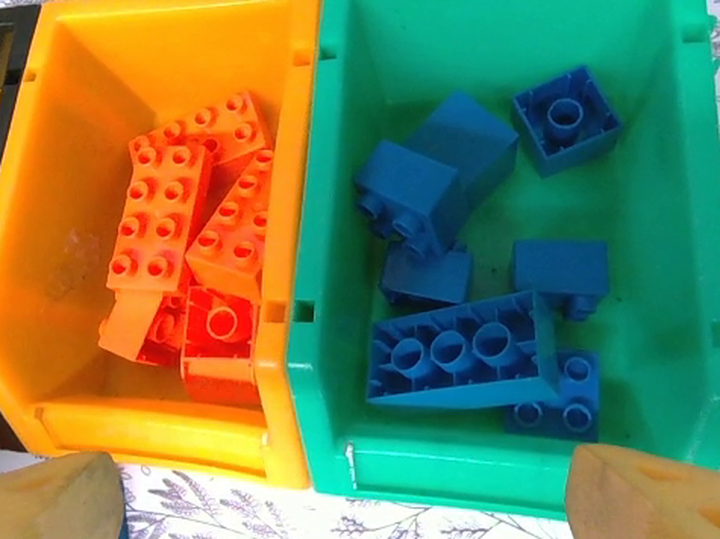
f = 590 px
> Is the blue brick @ 566,115 lost if only the right half of the frame is kept?
no
> Which side edge of the frame is the orange-yellow bin @ 122,65 farthest from: left or right?
right
